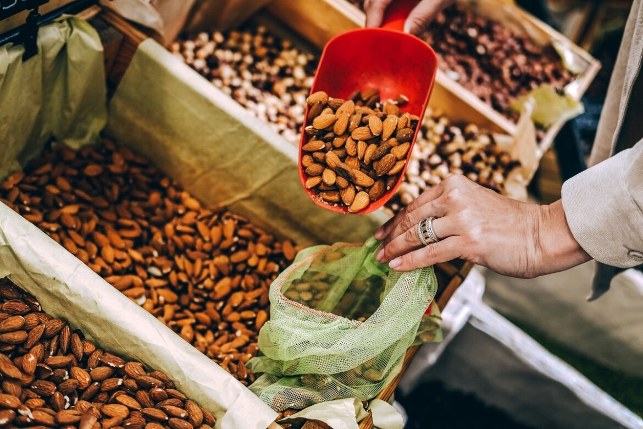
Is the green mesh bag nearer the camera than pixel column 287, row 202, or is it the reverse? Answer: The green mesh bag.
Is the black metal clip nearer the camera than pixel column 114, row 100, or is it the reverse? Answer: The black metal clip.
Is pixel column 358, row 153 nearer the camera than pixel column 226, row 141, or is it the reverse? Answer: Pixel column 358, row 153.
